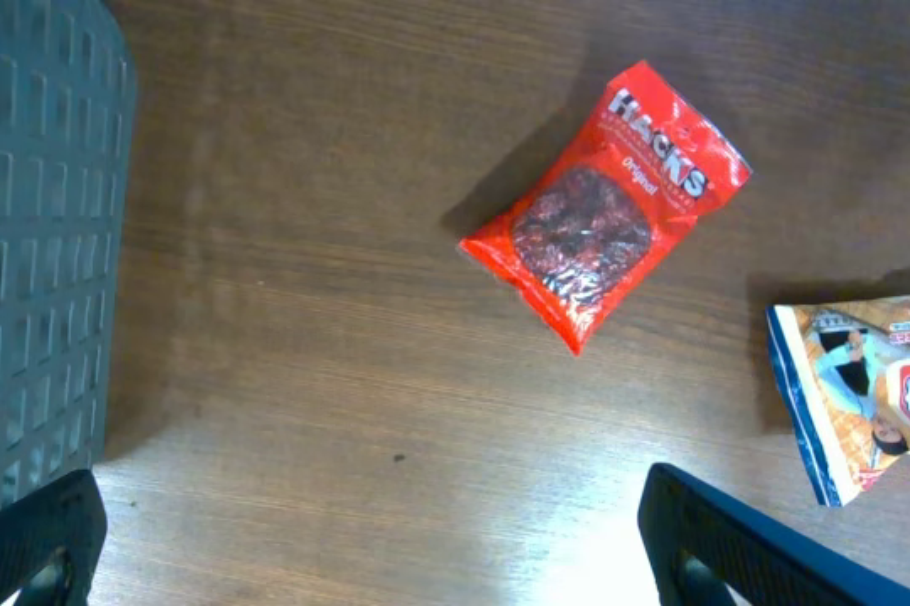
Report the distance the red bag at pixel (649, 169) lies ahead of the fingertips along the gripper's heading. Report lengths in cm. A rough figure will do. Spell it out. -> twenty-eight centimetres
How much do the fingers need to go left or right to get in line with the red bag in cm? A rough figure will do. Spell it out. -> right by eighteen centimetres
